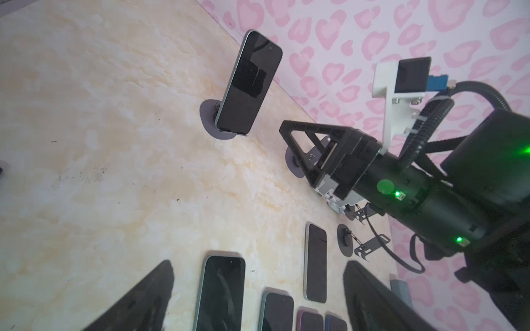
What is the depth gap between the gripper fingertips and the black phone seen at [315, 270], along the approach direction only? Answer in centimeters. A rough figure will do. 21 cm.
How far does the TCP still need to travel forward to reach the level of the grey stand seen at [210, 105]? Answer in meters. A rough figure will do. 0.32 m.
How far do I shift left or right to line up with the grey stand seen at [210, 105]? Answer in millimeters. Left: 95 mm.
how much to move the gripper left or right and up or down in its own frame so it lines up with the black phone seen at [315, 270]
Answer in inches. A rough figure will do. Right: 5 in, down: 12 in.
